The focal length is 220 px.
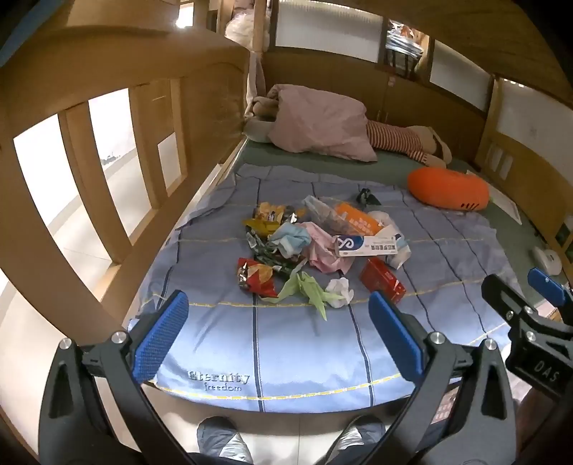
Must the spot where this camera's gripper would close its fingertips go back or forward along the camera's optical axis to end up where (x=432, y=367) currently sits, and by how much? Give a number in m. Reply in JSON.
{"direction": "back", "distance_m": 0.082}

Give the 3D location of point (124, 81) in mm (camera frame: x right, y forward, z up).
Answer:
(-204, 189, 198)

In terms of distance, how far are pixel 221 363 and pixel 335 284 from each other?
0.215 metres

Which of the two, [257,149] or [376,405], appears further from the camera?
[257,149]

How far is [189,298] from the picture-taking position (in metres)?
0.332

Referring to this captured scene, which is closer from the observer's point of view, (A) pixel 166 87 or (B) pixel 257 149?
(A) pixel 166 87

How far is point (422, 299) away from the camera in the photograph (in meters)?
0.355

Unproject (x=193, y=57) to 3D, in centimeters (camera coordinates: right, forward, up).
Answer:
(-17.9, 33.7, 37.0)

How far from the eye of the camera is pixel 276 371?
26.1cm

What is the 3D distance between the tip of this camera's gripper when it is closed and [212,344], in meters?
0.222

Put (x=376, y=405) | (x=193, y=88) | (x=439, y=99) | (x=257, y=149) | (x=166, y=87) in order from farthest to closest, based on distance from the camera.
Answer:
1. (x=439, y=99)
2. (x=257, y=149)
3. (x=193, y=88)
4. (x=166, y=87)
5. (x=376, y=405)

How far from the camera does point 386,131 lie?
3.248 ft

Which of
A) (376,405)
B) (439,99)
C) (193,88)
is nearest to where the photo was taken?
(376,405)

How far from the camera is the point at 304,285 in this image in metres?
0.339

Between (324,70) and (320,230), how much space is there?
120.6 cm

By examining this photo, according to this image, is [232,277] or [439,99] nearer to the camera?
[232,277]

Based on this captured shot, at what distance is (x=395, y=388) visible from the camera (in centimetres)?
23.5

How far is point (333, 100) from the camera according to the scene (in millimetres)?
925

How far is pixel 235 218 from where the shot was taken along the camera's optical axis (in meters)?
0.498

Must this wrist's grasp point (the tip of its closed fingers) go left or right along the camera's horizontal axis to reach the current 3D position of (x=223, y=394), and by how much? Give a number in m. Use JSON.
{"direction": "left", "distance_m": 0.072}

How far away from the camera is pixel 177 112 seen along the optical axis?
0.369m

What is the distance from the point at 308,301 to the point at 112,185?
5.692 feet

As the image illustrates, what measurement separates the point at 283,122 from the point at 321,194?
409mm

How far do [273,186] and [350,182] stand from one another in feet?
0.866

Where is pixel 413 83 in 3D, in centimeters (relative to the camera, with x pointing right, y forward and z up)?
(92.8, 102.3, 99.3)

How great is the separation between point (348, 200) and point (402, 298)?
12.40 inches

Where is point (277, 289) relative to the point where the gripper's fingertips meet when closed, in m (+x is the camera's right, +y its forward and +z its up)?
(0.001, 0.239, -0.068)
